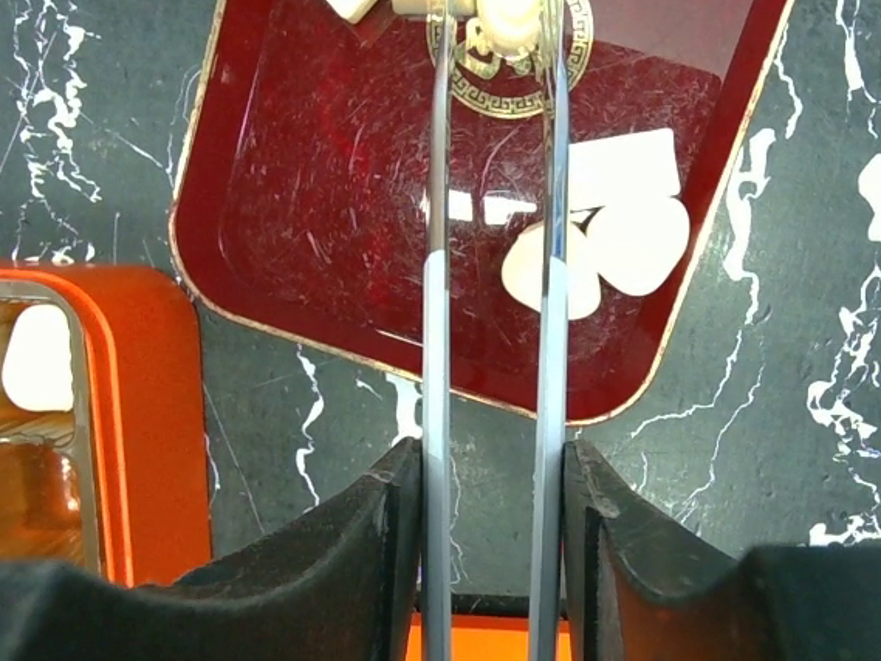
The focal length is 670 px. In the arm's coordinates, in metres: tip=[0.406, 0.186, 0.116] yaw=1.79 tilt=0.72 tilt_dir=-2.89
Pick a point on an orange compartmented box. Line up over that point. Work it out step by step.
Orange compartmented box: at (3, 462)
Spot straight below the gripper: (508, 388)
Gap right in the image ≈ -0.161 m
Gap up in the image ≈ -0.019 m
Image right, in the arm's axes = (cos(yaw), sin(yaw)) = (cos(1.79), sin(1.79)) = (-0.217, 0.976)
Image up, in the arm's axes = (-sin(yaw), cos(yaw)) = (-0.976, -0.217)
Move = gap right * image right + gap up * image up = -0.161 * (-0.217, 0.976) + (-0.019) * (-0.976, -0.217) = (0.053, -0.153) m
Target = tip + move = (0.406, 0.186) + (0.053, -0.153) = (0.459, 0.033) m
Distance to move = sqrt(0.053^2 + (-0.153)^2) = 0.162 m
Lined up before moving (within 0.02 m)? 0.162 >= 0.02, so no
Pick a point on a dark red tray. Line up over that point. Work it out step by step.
Dark red tray: at (296, 217)
Spot straight below the gripper: (508, 388)
Gap right in the image ≈ -0.075 m
Gap up in the image ≈ 0.059 m
Image right, in the arm's axes = (cos(yaw), sin(yaw)) = (cos(1.79), sin(1.79)) = (-0.217, 0.976)
Image up, in the arm's axes = (-sin(yaw), cos(yaw)) = (-0.976, -0.217)
Move = gap right * image right + gap up * image up = -0.075 * (-0.217, 0.976) + 0.059 * (-0.976, -0.217) = (-0.041, -0.086) m
Target = tip + move = (0.406, 0.186) + (-0.041, -0.086) = (0.365, 0.100) m
Distance to move = sqrt((-0.041)^2 + (-0.086)^2) = 0.095 m
Lined up before moving (within 0.02 m)? 0.095 >= 0.02, so no
